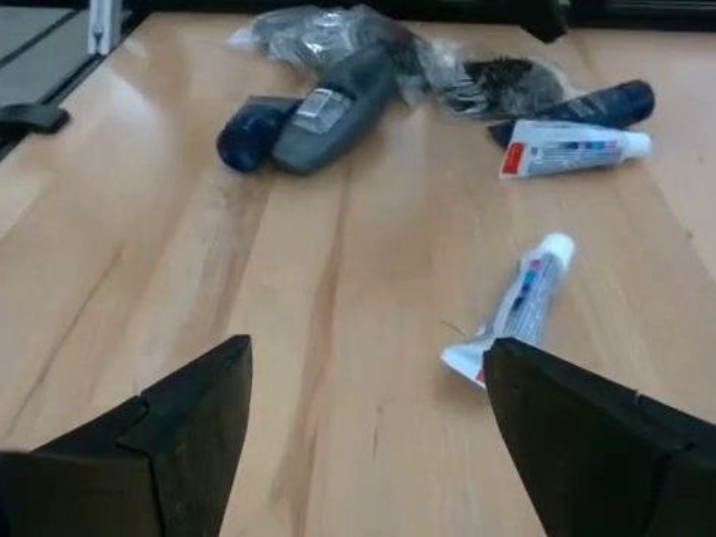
Out of the spot at (127, 299) and the spot at (669, 149), closest to the camera is the spot at (127, 299).
Looking through the camera, the spot at (686, 384) is about 210 millimetres away.
Measured from the camera, the closer of the spot at (428, 72) and the spot at (340, 193) is the spot at (340, 193).
